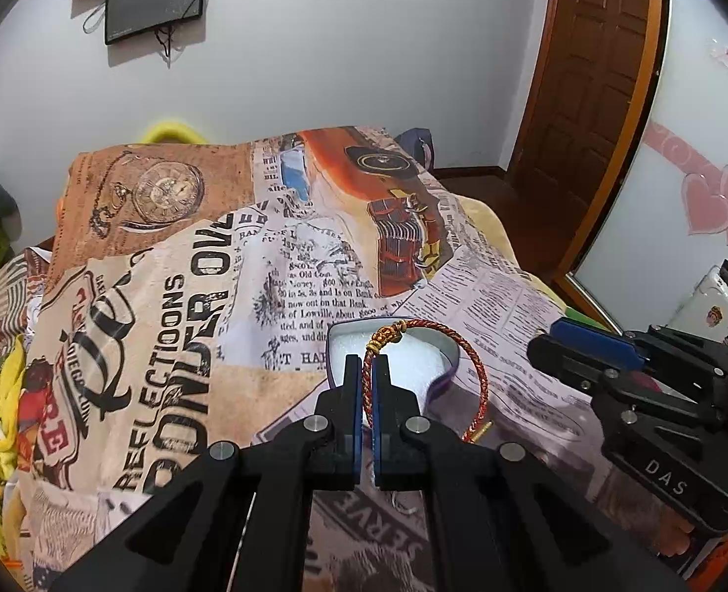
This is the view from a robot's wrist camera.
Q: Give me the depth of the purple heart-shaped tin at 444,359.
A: approx. 8.4 in
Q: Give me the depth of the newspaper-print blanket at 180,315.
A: approx. 9.3 in
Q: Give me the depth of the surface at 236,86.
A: approx. 36.4 in
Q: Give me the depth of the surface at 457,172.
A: approx. 71.9 in
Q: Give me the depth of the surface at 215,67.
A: approx. 32.4 in
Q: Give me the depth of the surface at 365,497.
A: approx. 6.4 in
